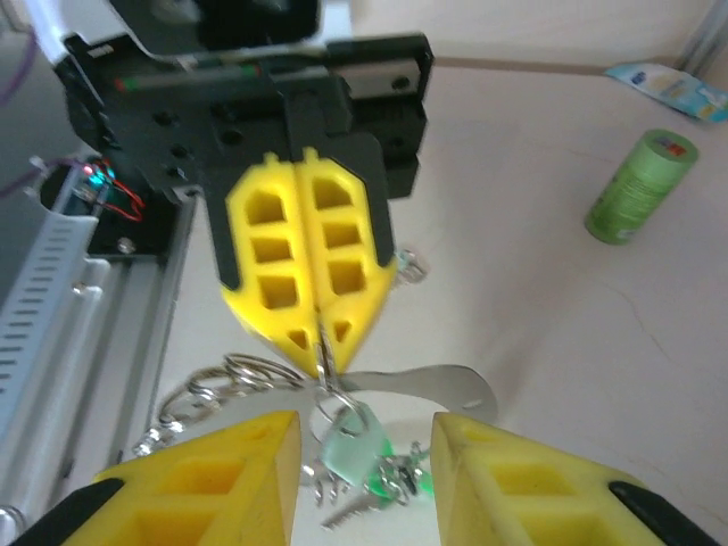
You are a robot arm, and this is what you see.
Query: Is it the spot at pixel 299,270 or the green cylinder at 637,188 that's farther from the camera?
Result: It would be the green cylinder at 637,188.
